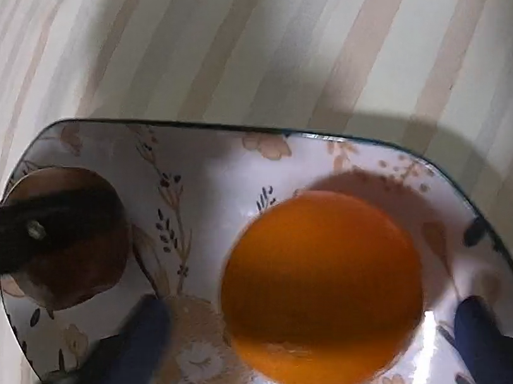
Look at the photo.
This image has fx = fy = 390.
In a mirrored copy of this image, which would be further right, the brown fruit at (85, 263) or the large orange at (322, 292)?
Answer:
the brown fruit
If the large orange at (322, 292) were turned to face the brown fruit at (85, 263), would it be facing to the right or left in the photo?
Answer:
left
